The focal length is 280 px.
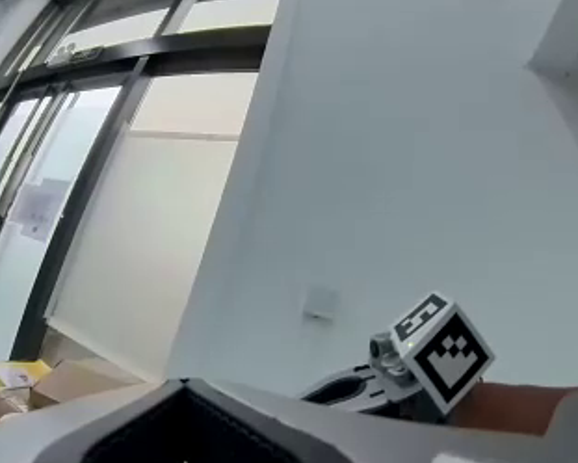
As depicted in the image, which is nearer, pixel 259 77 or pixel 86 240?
pixel 259 77

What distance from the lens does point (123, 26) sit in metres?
2.02

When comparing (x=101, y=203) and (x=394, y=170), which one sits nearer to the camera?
(x=394, y=170)

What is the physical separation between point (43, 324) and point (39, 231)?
24.04 inches

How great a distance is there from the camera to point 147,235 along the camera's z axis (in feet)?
4.13

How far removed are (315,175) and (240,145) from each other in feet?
0.90

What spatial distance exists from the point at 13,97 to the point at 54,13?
1959 millimetres

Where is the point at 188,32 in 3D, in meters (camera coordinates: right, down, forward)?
(-0.586, -1.386, 1.624)

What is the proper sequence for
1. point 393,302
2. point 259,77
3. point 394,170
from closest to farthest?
point 393,302 → point 394,170 → point 259,77

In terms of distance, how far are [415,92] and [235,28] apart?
1.23m

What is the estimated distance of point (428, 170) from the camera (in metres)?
0.90

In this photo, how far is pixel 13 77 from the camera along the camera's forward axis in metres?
1.90

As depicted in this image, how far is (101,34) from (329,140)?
2.75 metres

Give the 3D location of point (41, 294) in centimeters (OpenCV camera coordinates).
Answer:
(-135.3, 36.2, 113.4)

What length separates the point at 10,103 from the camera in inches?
70.84

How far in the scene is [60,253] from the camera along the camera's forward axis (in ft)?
3.99

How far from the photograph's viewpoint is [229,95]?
5.008 ft

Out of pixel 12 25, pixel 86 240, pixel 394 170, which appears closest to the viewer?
pixel 394 170

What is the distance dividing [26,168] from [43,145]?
0.736 feet

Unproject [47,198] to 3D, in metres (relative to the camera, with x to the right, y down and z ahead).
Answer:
(-1.535, -0.247, 1.364)

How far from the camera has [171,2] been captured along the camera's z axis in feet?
6.73

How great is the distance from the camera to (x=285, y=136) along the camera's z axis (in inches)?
37.94

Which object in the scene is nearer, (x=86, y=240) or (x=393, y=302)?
(x=393, y=302)
